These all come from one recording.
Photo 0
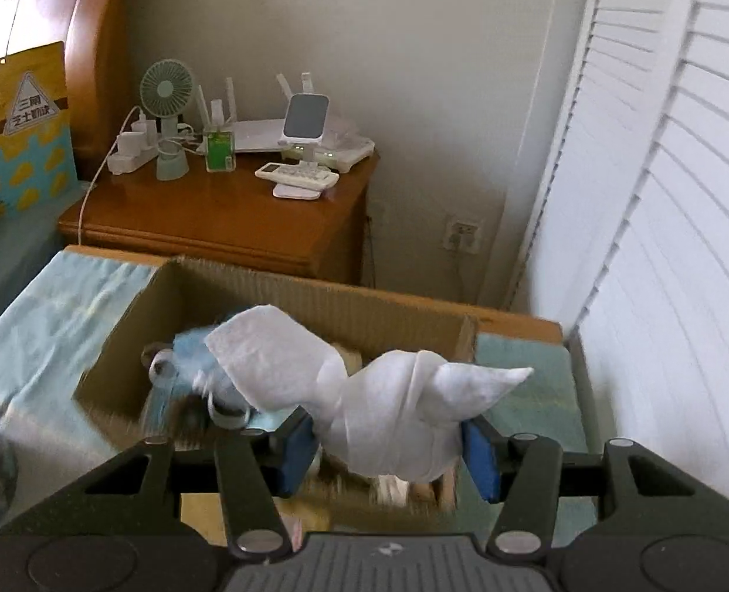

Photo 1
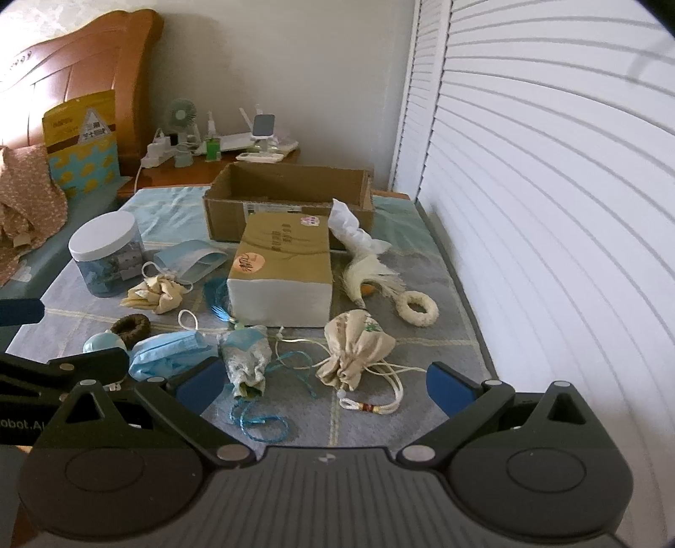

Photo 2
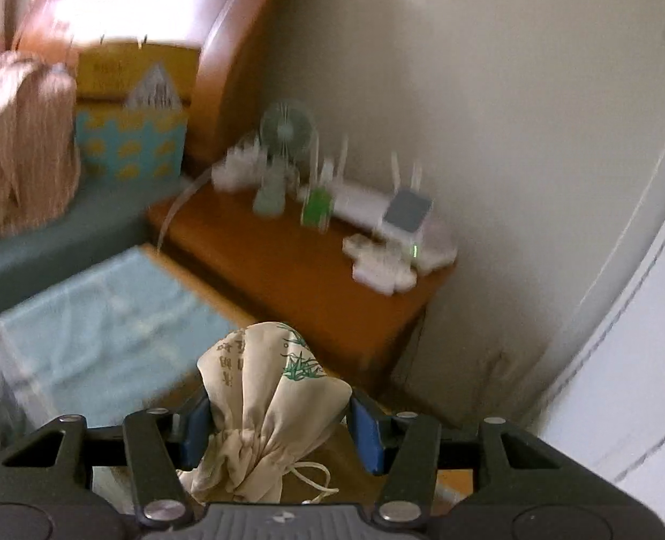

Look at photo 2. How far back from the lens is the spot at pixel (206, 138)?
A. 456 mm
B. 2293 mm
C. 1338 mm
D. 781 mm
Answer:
D
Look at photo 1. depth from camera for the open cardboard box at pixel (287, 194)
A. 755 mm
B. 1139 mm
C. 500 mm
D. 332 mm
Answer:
C
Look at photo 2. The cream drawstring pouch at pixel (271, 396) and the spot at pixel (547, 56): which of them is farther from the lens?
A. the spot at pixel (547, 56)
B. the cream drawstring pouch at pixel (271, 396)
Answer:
A
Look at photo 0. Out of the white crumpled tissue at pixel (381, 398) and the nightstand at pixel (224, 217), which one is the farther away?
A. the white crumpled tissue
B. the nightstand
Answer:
B
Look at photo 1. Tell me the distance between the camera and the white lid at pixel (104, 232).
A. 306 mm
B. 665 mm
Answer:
A
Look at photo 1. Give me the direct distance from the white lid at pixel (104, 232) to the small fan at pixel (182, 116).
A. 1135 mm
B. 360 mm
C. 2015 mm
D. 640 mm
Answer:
D
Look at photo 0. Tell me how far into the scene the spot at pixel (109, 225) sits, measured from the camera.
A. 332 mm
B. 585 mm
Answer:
B
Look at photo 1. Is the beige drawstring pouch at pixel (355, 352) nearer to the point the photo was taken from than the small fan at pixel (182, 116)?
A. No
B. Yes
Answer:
B
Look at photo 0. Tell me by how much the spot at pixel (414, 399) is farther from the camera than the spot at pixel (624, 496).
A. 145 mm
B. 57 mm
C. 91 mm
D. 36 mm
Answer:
B
